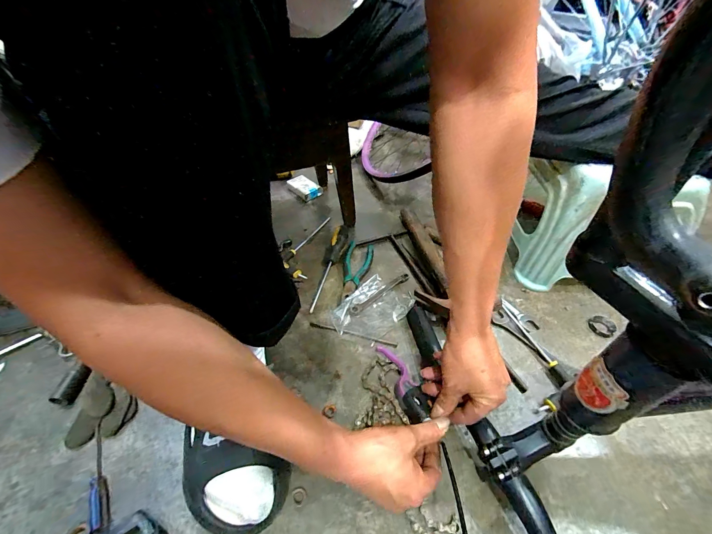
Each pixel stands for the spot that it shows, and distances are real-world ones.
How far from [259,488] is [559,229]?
0.592m

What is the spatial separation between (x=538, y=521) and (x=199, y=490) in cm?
36.3

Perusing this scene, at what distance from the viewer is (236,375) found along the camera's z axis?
0.261 metres

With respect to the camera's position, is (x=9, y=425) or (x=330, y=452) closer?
(x=330, y=452)

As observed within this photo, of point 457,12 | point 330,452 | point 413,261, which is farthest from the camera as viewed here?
point 413,261

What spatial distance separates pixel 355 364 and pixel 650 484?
1.317 ft

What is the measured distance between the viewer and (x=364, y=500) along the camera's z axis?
37.3 cm

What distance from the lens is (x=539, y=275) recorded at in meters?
0.599

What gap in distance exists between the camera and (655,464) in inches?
15.94

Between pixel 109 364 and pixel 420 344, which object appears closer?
pixel 109 364

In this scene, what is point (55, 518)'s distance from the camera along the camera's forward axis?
35.0 centimetres

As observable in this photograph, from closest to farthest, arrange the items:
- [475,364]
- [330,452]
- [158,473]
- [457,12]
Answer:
[457,12], [330,452], [475,364], [158,473]

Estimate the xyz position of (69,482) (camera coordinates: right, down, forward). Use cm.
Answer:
(-34.5, 26.0, 37.4)

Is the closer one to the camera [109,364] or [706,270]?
[706,270]

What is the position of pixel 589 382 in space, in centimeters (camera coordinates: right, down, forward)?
(19.4, 9.6, 25.8)

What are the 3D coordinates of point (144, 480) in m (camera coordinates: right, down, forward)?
(-0.258, 0.260, 0.379)

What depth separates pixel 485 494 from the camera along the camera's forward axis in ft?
1.260

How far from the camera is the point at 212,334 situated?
0.268 metres

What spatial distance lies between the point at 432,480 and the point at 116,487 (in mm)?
374

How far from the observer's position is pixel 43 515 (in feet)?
1.149

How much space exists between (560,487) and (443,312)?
0.264m

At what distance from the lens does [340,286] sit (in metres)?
0.607

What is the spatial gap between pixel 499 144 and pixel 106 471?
574 mm
